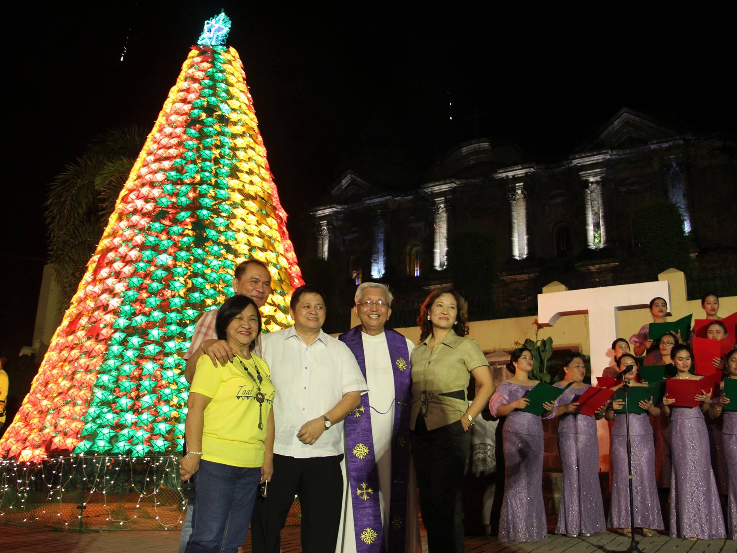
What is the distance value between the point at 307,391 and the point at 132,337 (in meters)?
3.24

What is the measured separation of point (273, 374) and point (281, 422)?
28cm

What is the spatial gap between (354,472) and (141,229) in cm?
384

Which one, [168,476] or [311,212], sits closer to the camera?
[168,476]

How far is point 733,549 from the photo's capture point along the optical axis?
16.4ft

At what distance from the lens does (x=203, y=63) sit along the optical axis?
750 centimetres

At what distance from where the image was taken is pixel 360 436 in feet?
13.0

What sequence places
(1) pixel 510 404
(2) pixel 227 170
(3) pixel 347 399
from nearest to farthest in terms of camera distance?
(3) pixel 347 399 < (1) pixel 510 404 < (2) pixel 227 170

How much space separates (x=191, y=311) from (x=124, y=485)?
166 centimetres

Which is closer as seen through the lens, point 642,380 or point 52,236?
point 642,380

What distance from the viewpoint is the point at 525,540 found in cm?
543

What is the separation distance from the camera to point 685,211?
995 inches

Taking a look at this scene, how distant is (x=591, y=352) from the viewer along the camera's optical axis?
8.93 m

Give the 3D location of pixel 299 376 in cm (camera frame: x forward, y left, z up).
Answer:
(366, 38, -56)

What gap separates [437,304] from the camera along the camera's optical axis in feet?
13.7

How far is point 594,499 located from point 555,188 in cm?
2469

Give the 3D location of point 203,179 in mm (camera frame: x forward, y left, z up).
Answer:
(6822, 1718, 1012)

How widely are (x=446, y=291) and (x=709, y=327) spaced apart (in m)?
3.52

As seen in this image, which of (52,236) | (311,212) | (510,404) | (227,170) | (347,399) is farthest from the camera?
(311,212)

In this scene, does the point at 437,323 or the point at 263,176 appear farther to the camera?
the point at 263,176

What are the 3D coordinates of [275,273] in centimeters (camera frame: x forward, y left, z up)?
(701, 99, 3)

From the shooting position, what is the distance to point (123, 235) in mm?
6671

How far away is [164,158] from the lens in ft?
22.9
